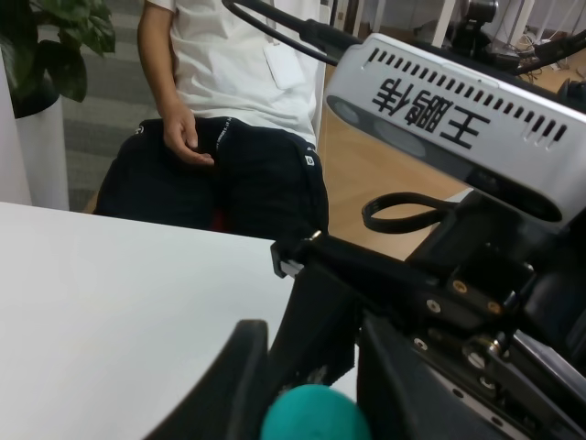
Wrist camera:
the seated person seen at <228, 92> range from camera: 109.1 cm.
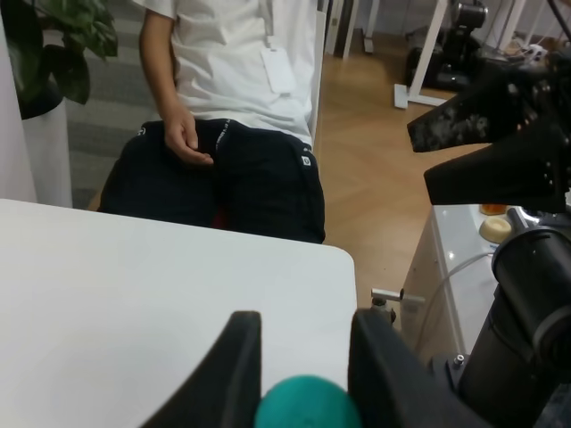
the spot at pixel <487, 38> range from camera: 297.7 cm.
